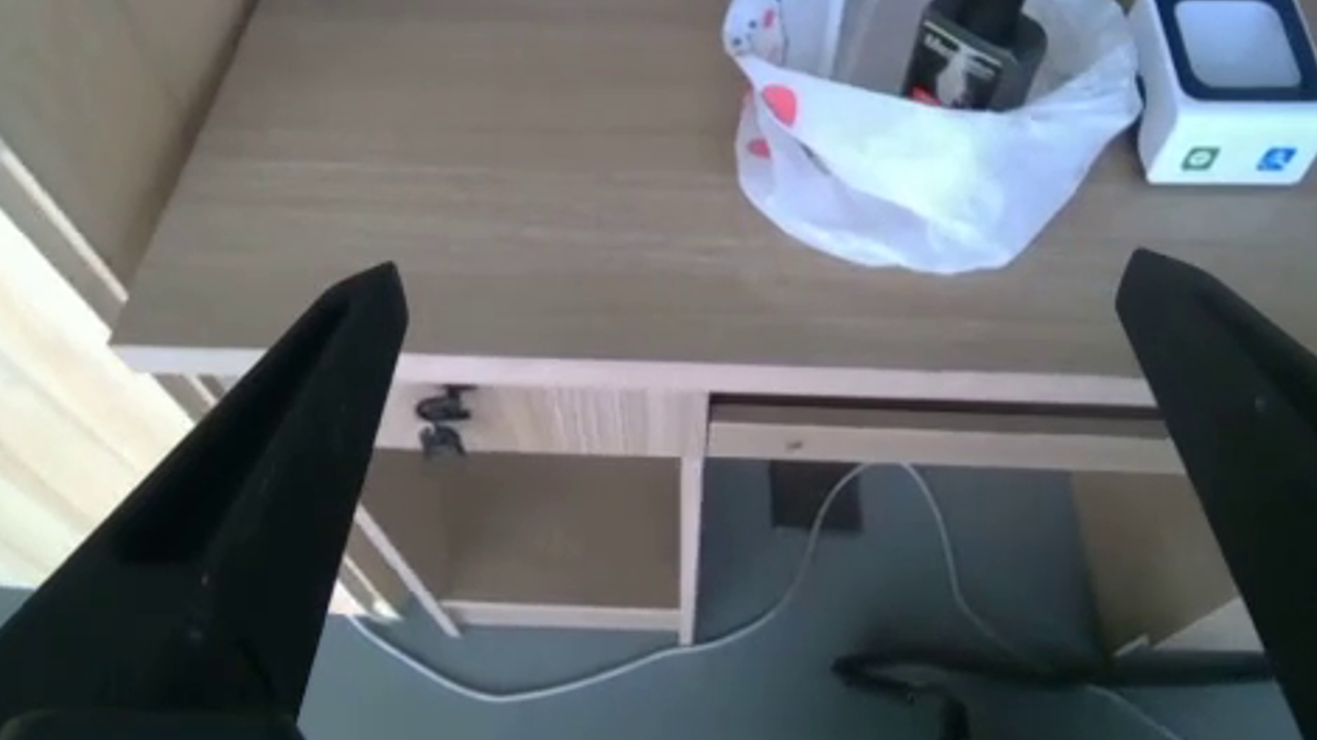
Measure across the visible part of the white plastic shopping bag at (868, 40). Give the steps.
True size ≈ 22.8 cm
Opposite edges: (724, 40), (1133, 40)
Size in pixels = 1133 - 724 = 409 px
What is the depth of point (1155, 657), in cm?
107.1
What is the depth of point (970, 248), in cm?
46.8
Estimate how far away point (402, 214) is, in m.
0.529
